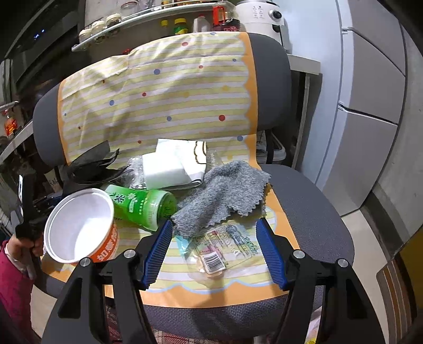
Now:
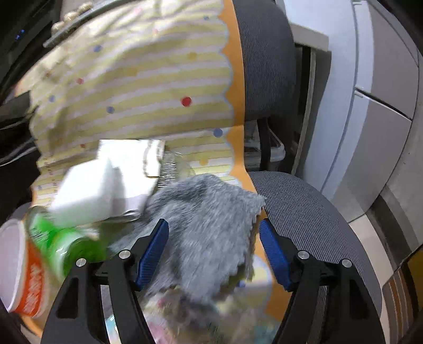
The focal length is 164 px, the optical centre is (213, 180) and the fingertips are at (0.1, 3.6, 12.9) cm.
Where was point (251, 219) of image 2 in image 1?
[263, 183]
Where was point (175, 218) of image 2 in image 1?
[222, 184]
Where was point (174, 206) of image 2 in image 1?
[220, 178]
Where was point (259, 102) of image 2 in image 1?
[267, 118]
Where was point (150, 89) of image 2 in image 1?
[198, 108]
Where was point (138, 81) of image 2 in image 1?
[190, 101]
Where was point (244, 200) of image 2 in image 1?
[259, 174]
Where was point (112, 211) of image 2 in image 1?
[185, 179]
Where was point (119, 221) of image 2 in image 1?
[183, 188]
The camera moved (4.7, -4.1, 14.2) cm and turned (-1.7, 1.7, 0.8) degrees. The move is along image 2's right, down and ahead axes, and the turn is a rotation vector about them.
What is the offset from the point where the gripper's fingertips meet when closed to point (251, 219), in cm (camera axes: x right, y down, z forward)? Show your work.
Match in image 1: (263, 183)
Lens distortion: small
With the camera's turn undone = (263, 183) rotated by (1.7, -1.7, -0.8) degrees = (258, 177)
Shift in y = 177 - 219 = -42 px
Pixels from centre = 177 - 180 = -3 px
Depth = (focal length · move down - pixels from centre · move ahead) / shift = (164 · (-4.1) - (-3) · 14.2) / (-42) = (-672.4 - (-42.6)) / (-42) = -629.8 / (-42) = 15.0 cm
Right of the camera ≈ 3.6 cm
Down from the camera ≈ 3.7 cm
Offset = (right, down, depth) - fingertips = (3.6, 3.7, 15.0) - (0.1, 3.6, 12.9) = (3.5, 0.1, 2.1) cm
If I closed now, would that point be between the fingertips? no
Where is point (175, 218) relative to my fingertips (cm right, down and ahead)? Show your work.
Match in image 1: (222, 184)
Lens distortion: small
With the camera's turn undone = (222, 184) rotated by (1.7, -1.7, -0.8) degrees = (217, 179)
Shift in x = 217 - 175 = 42 px
Pixels from centre = 217 - 213 = 4 px
Depth = (focal length · move right - pixels from centre · move ahead) / shift = (164 · 4.7 - 4 · 14.2) / 42 = (770.8 - 56.8) / 42 = 714 / 42 = 17.0 cm
Right of the camera = (x - centre x) · depth / focal length = (175 - 213) · 17.0 / 164 = -3.9 cm
Down from the camera = (y - centre y) · depth / focal length = (218 - 180) · 17.0 / 164 = 3.9 cm
Offset = (right, down, depth) - fingertips = (-3.9, 3.9, 17.0) - (0.1, 3.6, 12.9) = (-4.0, 0.3, 4.1) cm
If I closed now, would that point be between the fingertips? no
